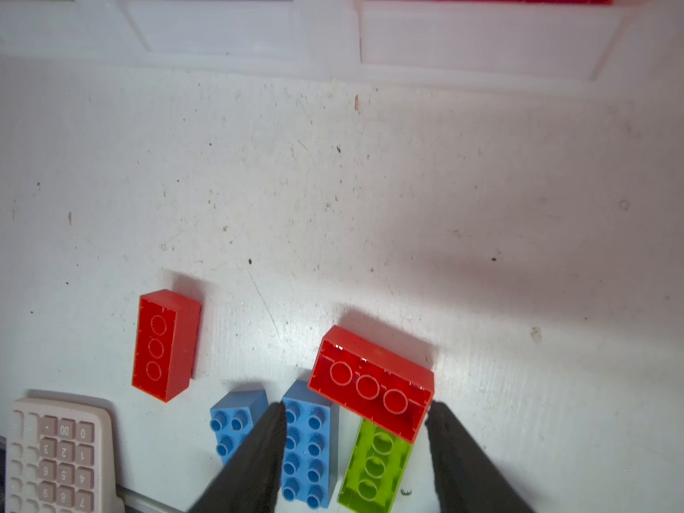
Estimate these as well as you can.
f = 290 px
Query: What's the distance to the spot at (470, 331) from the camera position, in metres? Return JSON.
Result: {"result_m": 0.158}
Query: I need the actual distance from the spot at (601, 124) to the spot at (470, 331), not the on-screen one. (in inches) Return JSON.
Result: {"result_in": 4.4}
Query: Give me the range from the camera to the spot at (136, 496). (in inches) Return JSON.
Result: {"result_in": 10.1}
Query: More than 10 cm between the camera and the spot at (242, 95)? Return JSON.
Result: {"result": true}
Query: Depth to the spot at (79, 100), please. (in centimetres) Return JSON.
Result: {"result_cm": 22.4}
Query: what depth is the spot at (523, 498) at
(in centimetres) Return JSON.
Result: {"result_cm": 15.9}
